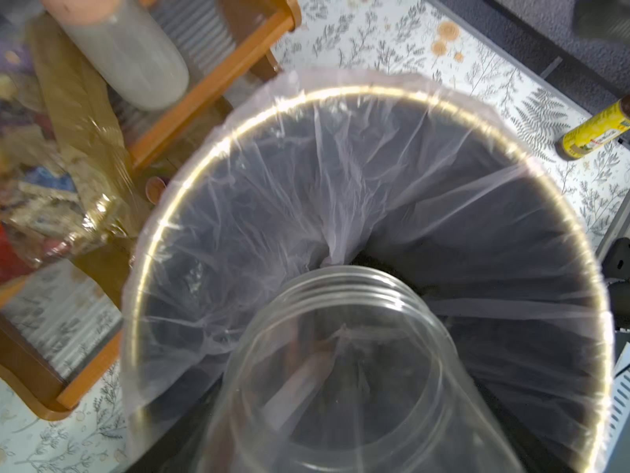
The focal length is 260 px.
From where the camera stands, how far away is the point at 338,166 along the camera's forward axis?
0.553ft

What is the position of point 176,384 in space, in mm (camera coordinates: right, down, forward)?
(-62, 64, 130)

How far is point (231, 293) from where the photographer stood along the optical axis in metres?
0.17

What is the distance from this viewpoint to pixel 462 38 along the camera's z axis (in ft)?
1.50

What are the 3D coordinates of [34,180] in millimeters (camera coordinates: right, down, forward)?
(-197, -37, 212)

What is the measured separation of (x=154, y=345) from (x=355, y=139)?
14.0 centimetres

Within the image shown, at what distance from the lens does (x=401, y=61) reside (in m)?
0.45

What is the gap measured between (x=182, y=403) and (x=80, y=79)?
264 mm

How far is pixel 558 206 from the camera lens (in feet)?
0.41

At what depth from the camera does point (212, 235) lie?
0.15 m

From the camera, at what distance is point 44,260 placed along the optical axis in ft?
0.70

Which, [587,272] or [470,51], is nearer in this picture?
[587,272]

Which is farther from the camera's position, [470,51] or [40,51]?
[470,51]

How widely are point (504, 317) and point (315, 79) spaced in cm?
18.2

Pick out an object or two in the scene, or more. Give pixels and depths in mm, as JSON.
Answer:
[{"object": "bag", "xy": [330, 184], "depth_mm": 180}]

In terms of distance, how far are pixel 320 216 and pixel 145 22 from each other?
18.7 centimetres

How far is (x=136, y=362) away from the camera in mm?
124

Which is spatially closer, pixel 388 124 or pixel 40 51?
pixel 388 124
